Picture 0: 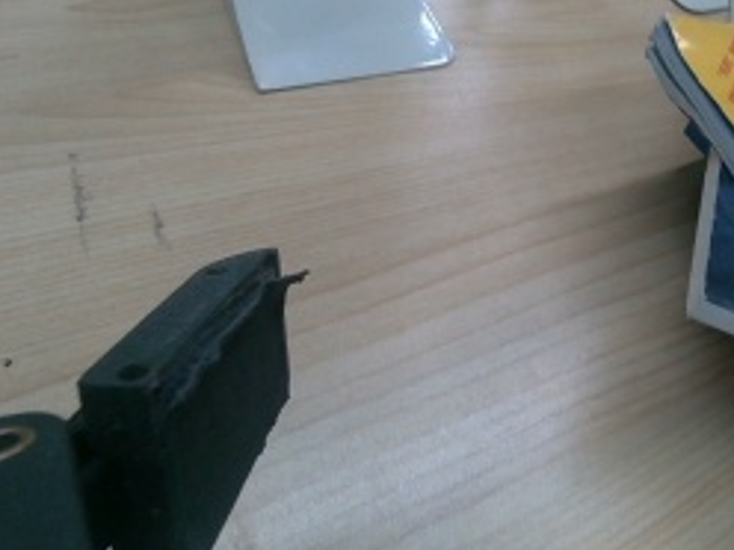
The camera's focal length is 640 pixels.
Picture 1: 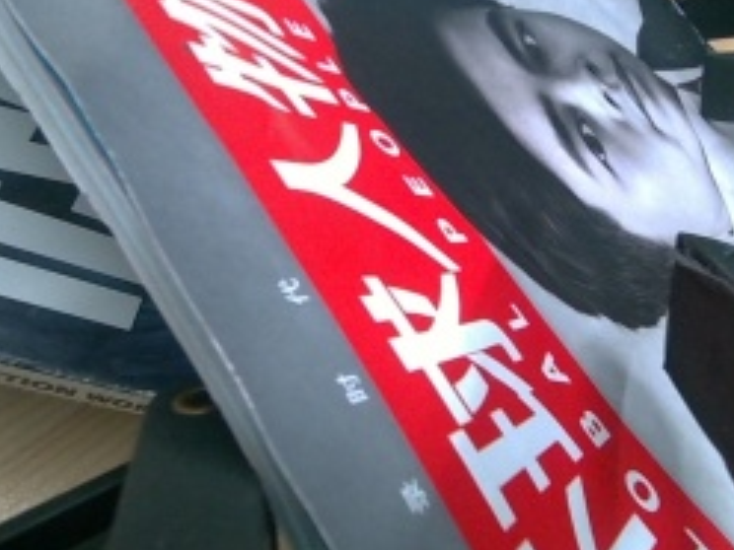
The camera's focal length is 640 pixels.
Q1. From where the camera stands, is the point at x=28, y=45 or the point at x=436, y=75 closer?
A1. The point at x=28, y=45.

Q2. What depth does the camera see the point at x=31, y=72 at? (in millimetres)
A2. 76 mm.

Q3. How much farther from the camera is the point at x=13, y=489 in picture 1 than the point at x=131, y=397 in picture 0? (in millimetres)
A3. 72 mm.

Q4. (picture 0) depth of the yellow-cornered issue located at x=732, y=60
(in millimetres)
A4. 179 mm.

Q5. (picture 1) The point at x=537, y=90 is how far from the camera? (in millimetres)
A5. 170 mm.

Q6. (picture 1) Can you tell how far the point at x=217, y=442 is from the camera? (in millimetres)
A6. 69 mm.

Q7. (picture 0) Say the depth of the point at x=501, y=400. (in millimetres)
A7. 184 mm.

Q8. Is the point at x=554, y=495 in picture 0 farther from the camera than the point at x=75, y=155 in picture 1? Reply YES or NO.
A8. YES.

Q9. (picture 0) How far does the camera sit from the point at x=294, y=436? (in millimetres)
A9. 178 mm.

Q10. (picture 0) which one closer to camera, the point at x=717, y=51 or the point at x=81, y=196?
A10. The point at x=717, y=51.

